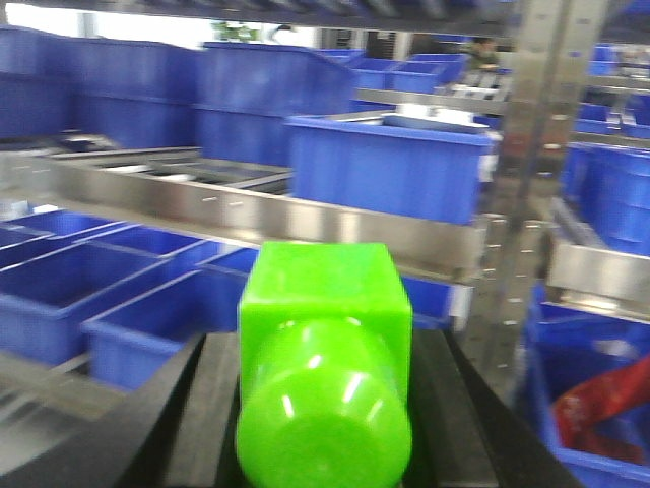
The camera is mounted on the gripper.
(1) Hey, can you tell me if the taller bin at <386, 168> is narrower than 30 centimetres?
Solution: yep
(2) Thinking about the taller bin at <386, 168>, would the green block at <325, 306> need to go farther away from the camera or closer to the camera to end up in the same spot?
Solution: farther
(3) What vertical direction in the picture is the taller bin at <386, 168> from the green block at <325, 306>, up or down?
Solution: up
